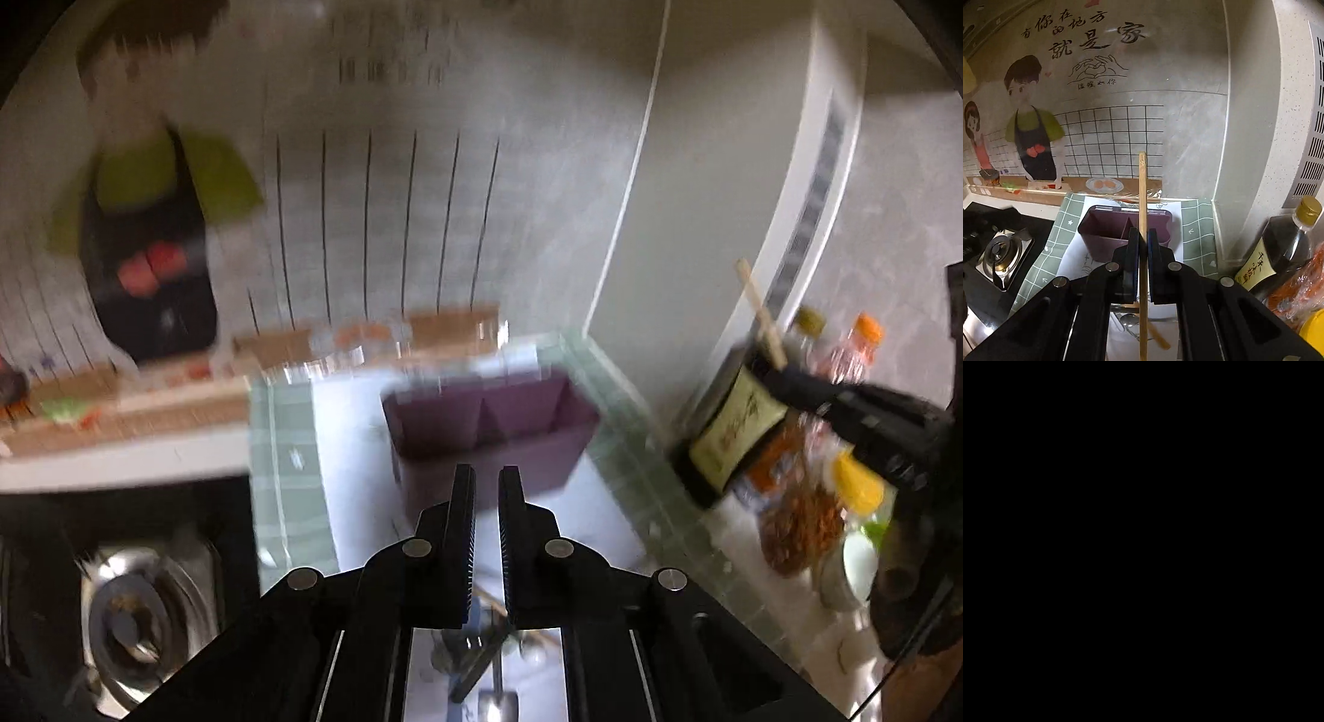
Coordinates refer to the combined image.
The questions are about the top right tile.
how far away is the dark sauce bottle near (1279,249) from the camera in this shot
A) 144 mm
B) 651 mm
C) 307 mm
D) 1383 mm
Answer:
A
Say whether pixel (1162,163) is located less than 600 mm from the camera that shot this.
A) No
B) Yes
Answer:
B
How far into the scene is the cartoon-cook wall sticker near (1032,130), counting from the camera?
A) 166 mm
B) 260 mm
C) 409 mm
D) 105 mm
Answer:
C
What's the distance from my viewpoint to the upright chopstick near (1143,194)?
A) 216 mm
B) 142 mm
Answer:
B
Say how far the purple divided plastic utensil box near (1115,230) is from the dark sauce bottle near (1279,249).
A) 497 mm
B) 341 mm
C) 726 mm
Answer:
B
